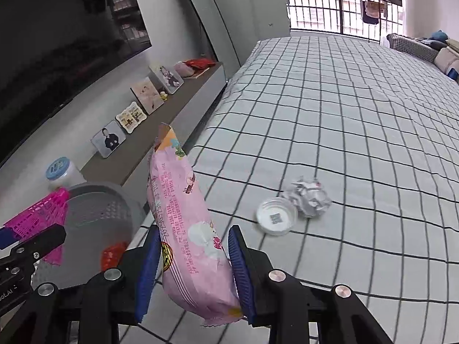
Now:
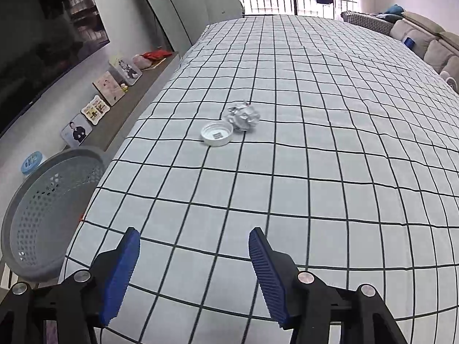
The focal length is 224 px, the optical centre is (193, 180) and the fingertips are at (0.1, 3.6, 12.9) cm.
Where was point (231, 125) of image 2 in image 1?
[295, 208]
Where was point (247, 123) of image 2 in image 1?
[314, 211]
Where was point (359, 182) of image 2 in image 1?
[415, 300]
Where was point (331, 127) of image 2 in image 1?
[402, 217]
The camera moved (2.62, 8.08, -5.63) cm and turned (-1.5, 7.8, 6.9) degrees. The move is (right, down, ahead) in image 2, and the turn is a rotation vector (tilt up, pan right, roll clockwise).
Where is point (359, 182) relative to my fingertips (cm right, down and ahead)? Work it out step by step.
Same point in image 1: (415, 300)
Lens distortion: too large to triangulate
Depth ≈ 18.9 cm
Right of the camera ≈ 17.6 cm
Down from the camera ≈ 0.2 cm
Offset = (right, down, depth) − fingertips = (17.6, 0.2, 18.9) − (0.1, 3.6, 12.9) = (17.5, -3.4, 6.0) cm
Would the fingertips close on that exact spot? no
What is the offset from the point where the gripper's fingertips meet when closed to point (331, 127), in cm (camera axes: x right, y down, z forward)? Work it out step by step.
Same point in image 1: (402, 217)
Lens distortion: too large to triangulate
Depth ≈ 24.9 cm
Right of the camera ≈ 18.3 cm
Down from the camera ≈ -7.1 cm
Offset = (right, down, depth) − fingertips = (18.3, -7.1, 24.9) − (0.1, 3.6, 12.9) = (18.2, -10.7, 12.0) cm
Would the fingertips close on that exact spot? no
